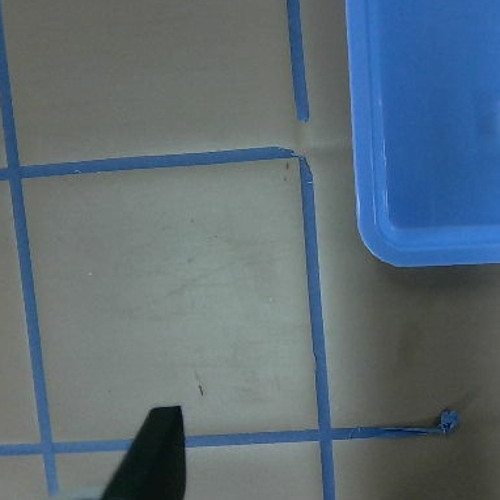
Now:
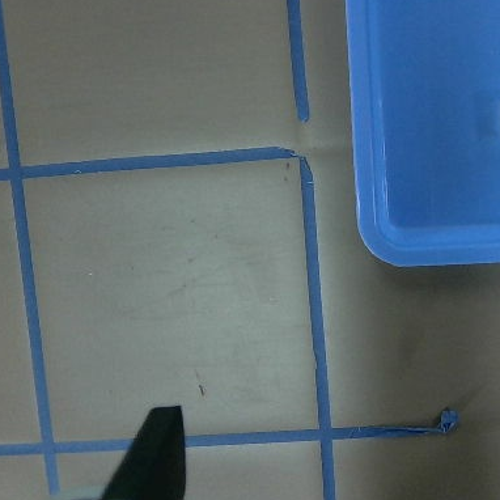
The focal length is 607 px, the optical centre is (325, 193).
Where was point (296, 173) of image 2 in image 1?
[295, 173]
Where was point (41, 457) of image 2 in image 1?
[40, 457]
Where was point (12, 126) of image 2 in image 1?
[11, 126]
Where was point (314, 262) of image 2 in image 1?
[314, 262]
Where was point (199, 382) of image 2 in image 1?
[199, 383]
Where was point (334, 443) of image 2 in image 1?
[334, 443]
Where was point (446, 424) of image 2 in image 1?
[447, 425]
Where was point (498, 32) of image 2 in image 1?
[498, 31]
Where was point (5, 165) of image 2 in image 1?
[4, 165]
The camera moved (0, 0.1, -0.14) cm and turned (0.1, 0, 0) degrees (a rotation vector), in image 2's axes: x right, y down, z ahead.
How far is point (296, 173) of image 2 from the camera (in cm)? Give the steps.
Match in image 1: (295, 173)
Lens distortion: small
Corrected for the turn = (295, 173) rotated by (-0.1, 0, 0) degrees = (295, 174)
Parallax in x = 295 - 296 = -1 px, too small to triangulate
Estimated depth ~ 49.3 cm
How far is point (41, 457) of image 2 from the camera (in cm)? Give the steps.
Match in image 1: (40, 457)
Lens distortion: small
Corrected for the turn = (40, 457) rotated by (-0.1, 0, 0) degrees = (40, 458)
Parallax in x = 40 - 41 = -1 px, too small to triangulate
Estimated depth ~ 52.7 cm
